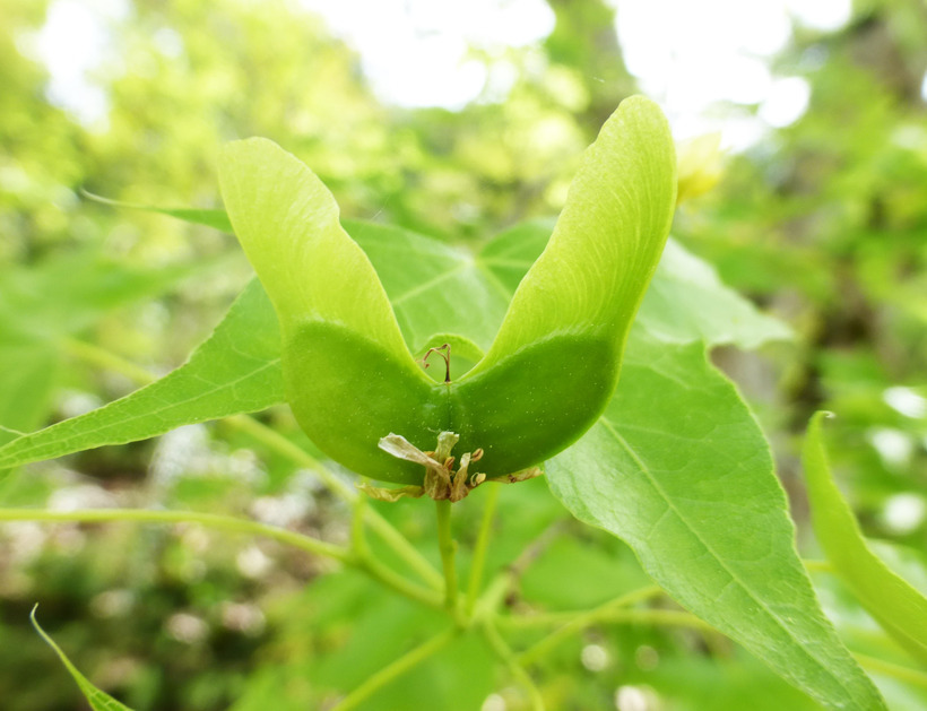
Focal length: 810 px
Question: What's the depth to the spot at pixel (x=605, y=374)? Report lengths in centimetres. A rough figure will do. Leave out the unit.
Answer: 5

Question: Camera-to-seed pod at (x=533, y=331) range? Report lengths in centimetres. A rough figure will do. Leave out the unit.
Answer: 5

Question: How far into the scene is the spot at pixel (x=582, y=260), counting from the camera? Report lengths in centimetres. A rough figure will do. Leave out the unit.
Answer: 4

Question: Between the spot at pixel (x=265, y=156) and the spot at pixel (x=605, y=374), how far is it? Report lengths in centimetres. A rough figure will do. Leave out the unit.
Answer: 2

